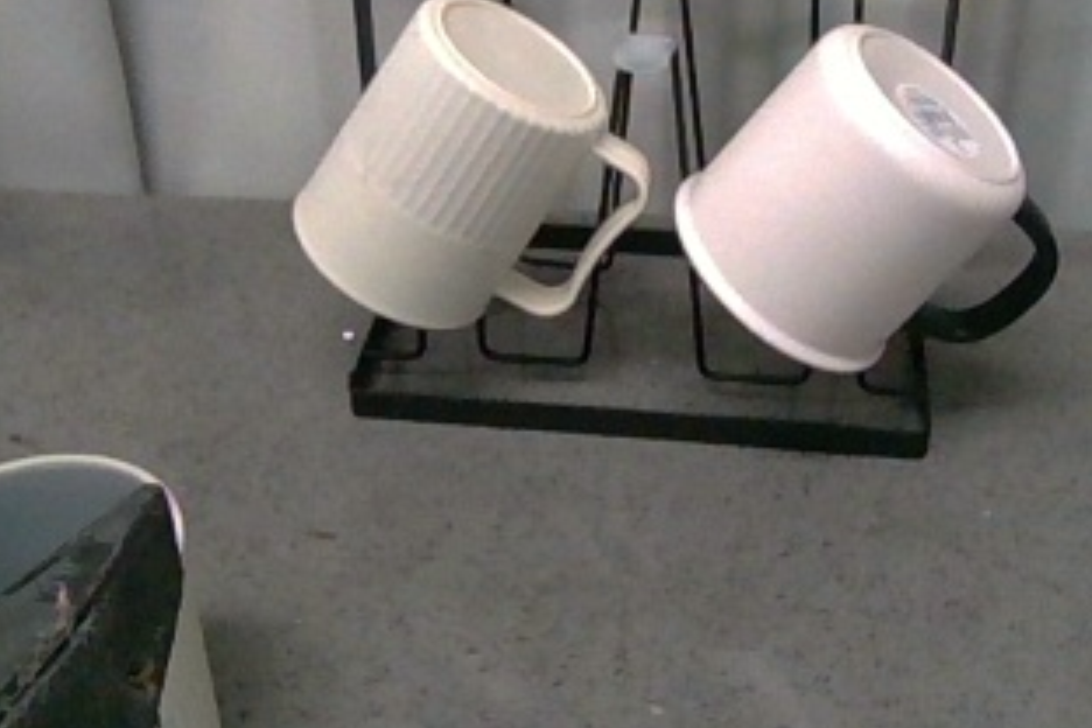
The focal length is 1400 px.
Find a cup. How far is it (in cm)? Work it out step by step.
Pixel: (481, 113)
Edges: (392, 316), (568, 51)
Apparent size = sqrt((568 - 392)^2 + (316 - 51)^2) = 318 px
Real size ≈ 11.4 cm
Distance from the camera = focal length * real size / apparent size = 1400 * 11.4 / 318 = 50.2 cm
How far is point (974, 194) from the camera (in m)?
0.442
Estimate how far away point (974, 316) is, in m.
0.510
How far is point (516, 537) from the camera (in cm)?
49.4
